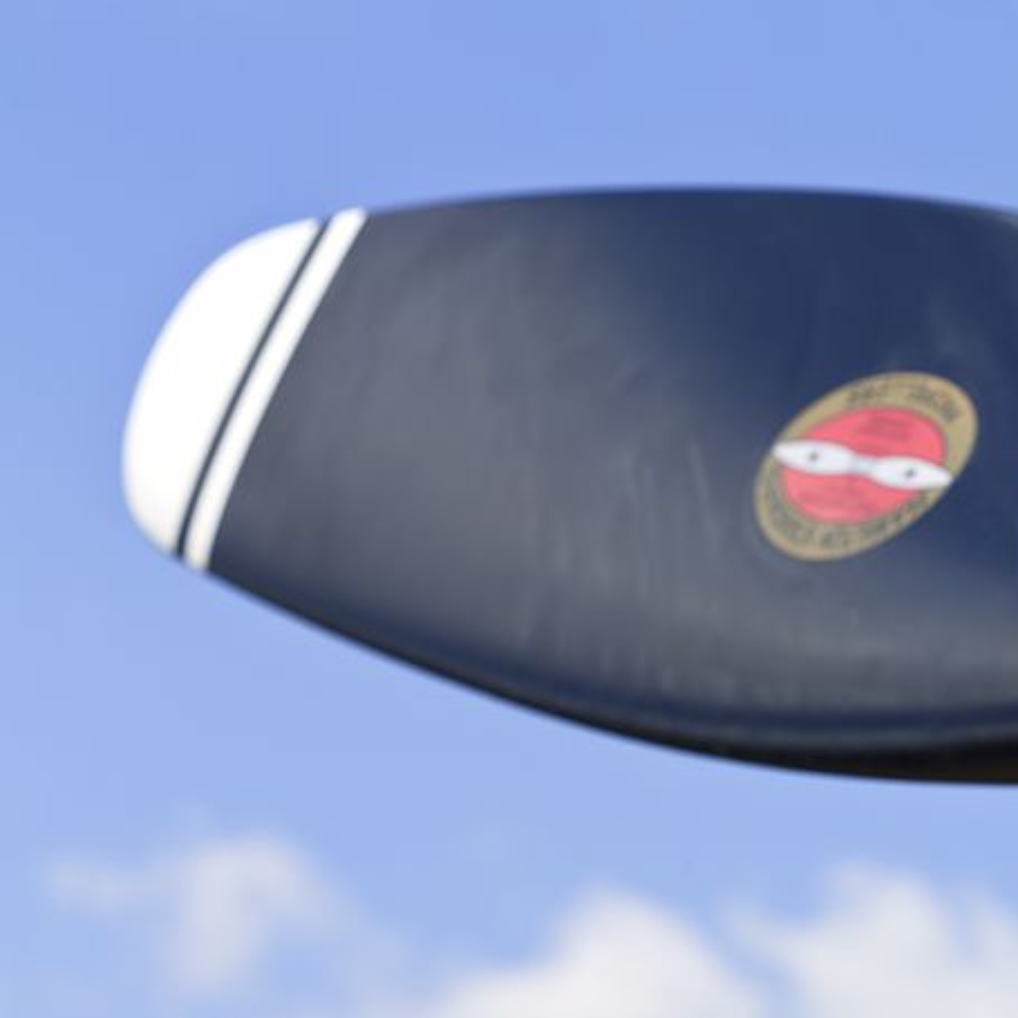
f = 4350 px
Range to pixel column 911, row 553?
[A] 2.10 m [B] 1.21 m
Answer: [A]
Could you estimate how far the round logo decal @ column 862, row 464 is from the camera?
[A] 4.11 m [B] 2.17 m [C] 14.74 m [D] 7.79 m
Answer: [B]
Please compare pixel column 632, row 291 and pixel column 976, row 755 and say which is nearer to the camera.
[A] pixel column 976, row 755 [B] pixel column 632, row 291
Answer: [A]
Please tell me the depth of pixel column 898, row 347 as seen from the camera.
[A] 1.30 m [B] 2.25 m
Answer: [B]
